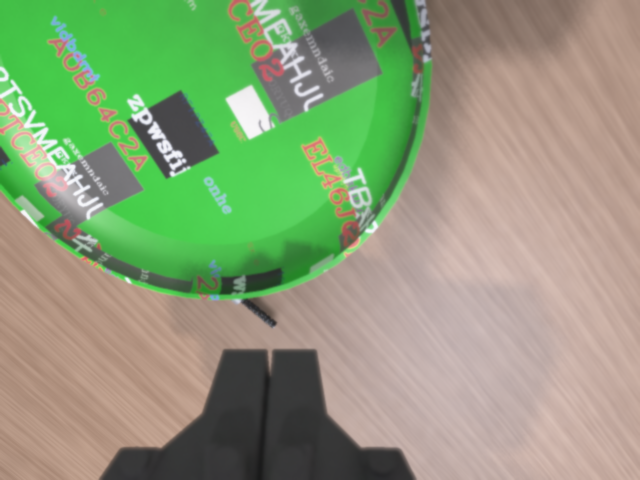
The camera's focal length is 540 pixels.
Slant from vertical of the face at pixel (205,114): 90 degrees
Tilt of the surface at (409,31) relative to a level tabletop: 42 degrees
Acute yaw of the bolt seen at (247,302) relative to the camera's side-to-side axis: 42 degrees
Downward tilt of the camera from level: 58 degrees
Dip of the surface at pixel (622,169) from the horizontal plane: 0 degrees
